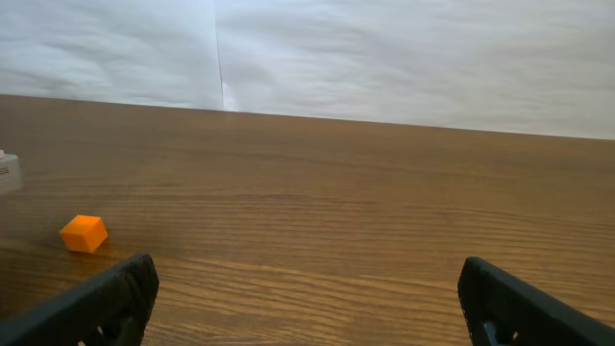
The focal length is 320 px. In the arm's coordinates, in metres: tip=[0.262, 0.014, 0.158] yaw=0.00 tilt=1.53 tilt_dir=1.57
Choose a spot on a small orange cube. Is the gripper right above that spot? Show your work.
Small orange cube: pixel (84, 232)
Going straight down, the gripper lands: below the picture
Offset right in the picture ≈ -0.221 m
Offset up in the picture ≈ 0.165 m
Picture right, in the arm's axes = (cos(yaw), sin(yaw)) = (cos(0.00), sin(0.00)) = (1.000, 0.000)
Picture up, in the arm's axes = (-sin(yaw), cos(yaw)) = (0.000, 1.000)
Move = offset right · picture right + offset up · picture up = -0.221 · (1.000, 0.000) + 0.165 · (0.000, 1.000) = (-0.221, 0.165) m
Goal = tip + move = (0.262, 0.014) + (-0.221, 0.165) = (0.041, 0.179) m
Distance to move = √((-0.221)² + 0.165²) = 0.276 m
Lined up (within 0.02 m)? 0.276 ≥ 0.02, so no
